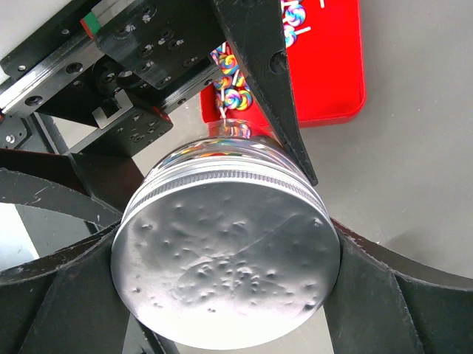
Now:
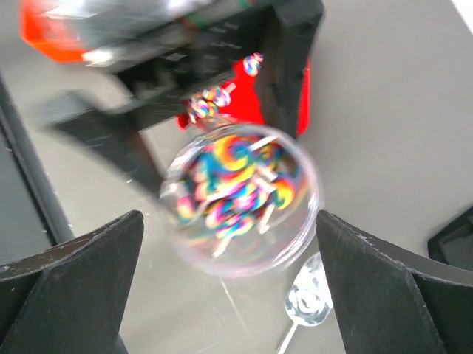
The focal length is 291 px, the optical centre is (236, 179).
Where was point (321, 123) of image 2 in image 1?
[384, 93]
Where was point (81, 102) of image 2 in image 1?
moved
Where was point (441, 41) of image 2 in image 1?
out of view
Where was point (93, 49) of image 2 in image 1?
moved
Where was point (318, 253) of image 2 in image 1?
hidden
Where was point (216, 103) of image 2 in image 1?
[248, 90]
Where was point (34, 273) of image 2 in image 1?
on the gripper
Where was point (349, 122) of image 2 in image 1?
[426, 85]
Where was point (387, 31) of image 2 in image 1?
out of view
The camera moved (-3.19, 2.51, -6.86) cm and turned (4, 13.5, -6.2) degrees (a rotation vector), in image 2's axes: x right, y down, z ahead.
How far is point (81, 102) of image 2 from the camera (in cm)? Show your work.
Same point in image 1: it moved, so can't triangulate
Depth by eye ~ 12.2 cm
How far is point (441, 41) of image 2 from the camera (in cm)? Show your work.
Same point in image 1: out of view, so can't triangulate
Depth by eye ~ 44.3 cm
